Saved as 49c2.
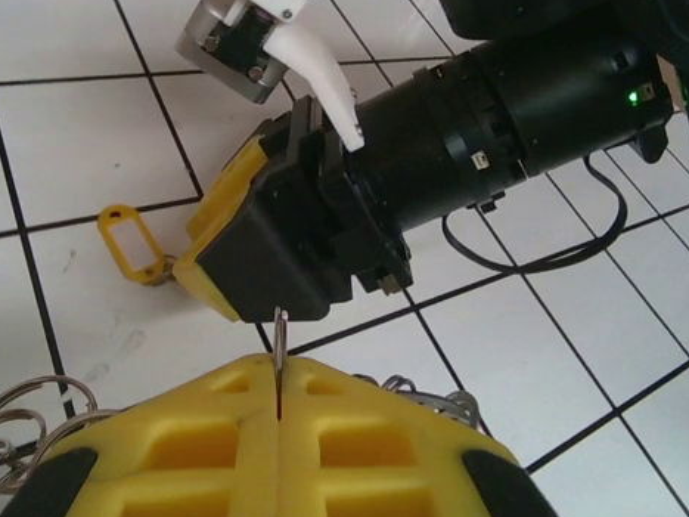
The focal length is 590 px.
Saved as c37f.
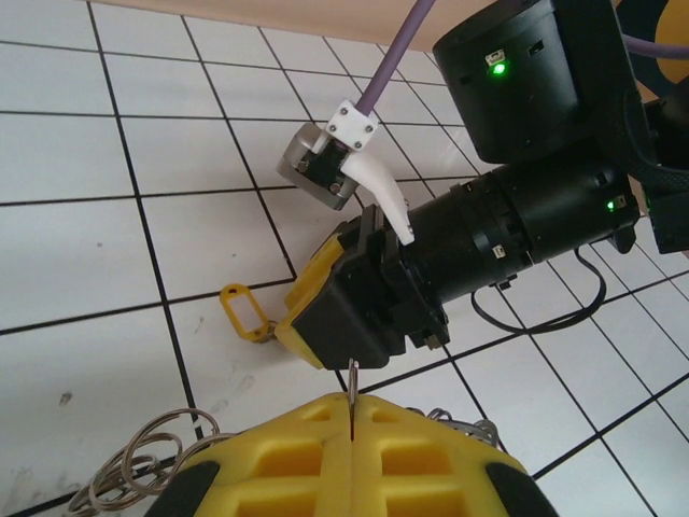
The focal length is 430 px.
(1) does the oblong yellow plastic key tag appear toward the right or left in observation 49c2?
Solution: Left.
